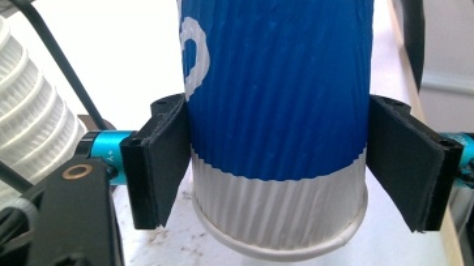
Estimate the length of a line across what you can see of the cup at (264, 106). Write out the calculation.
Physical size ≈ 5.4 cm
Opposite edges: (188, 106), (367, 106)
Apparent size = 367 − 188 = 179 px
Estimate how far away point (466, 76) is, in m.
1.12
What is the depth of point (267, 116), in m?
0.07
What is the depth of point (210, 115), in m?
0.08
